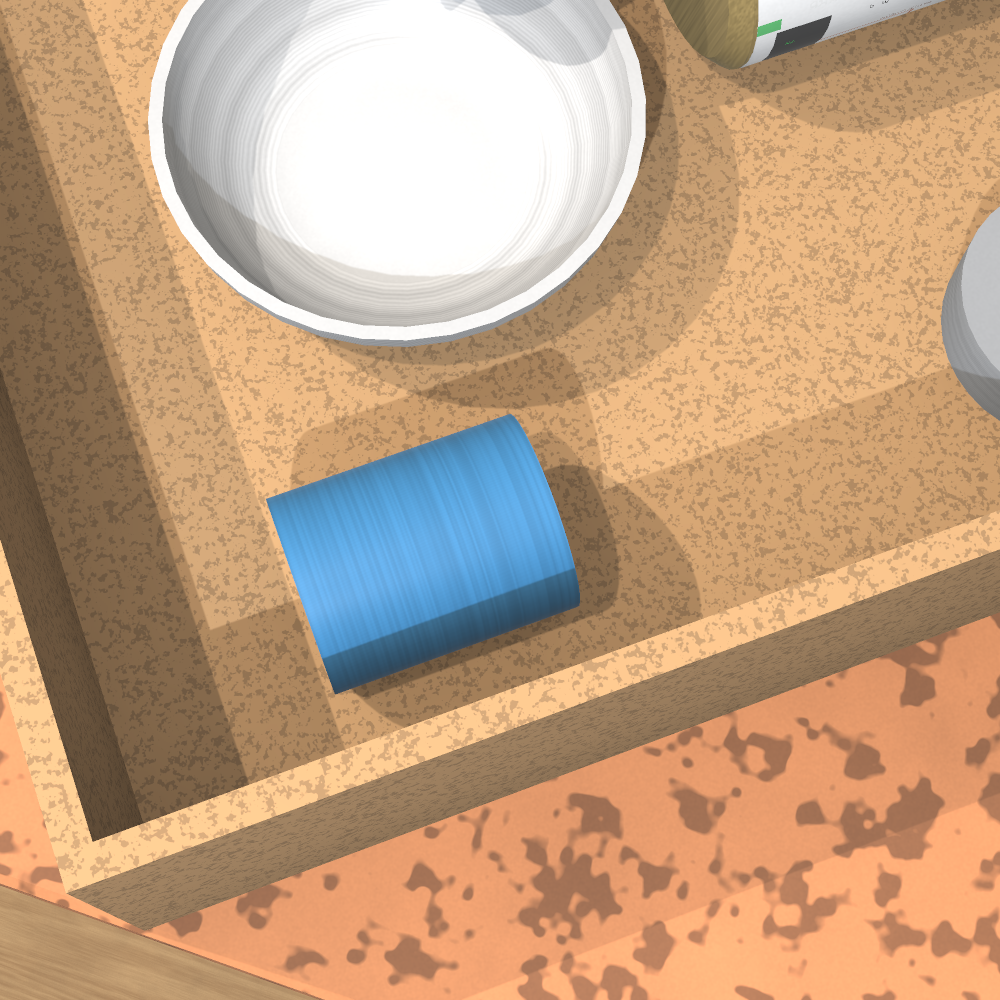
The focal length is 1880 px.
quick check: point (530, 763) or the bowl near (396, 155) closer to cam?
=> point (530, 763)
quick check: point (24, 174) or the cylinder near (426, 552) closer to cam?
=> cylinder near (426, 552)
quick check: point (199, 987) or point (239, 445) closer to cam?
=> point (239, 445)
what depth is point (285, 374) at
[mm]
=> 416
Could you tell me how far apart point (285, 374) and the bowl near (396, 155) really are in mm?
=> 57
Depth of point (324, 454) from the viewer in mm?
=> 410
What's the as-the-crow-flies distance from point (324, 454) to the cylinder near (426, 552) in mm?
=> 58
